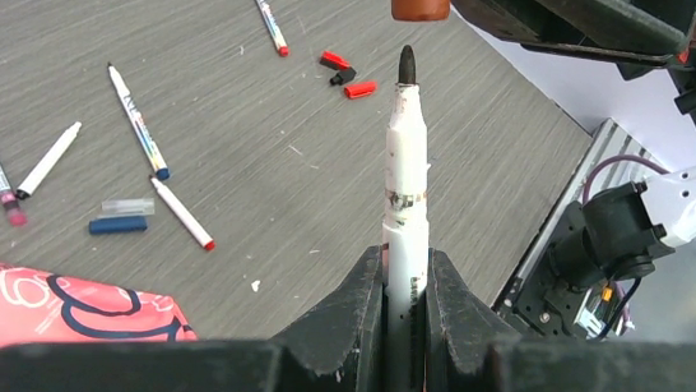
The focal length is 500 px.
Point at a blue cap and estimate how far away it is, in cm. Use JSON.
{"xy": [120, 224], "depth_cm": 41.2}
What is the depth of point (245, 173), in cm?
48.9
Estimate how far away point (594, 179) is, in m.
0.707
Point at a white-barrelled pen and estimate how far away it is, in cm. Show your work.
Pixel: (60, 147)
Endpoints: (19, 198), (79, 123)
Apparent size = √((79 − 19)² + (198 − 123)²) = 96 px
True size ≈ 8.2 cm
Distance from the camera = focal length × true size ÷ apparent size = 500 × 8.2 ÷ 96 = 42.7 cm
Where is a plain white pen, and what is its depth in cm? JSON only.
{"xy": [406, 240], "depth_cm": 10.3}
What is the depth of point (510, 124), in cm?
69.0
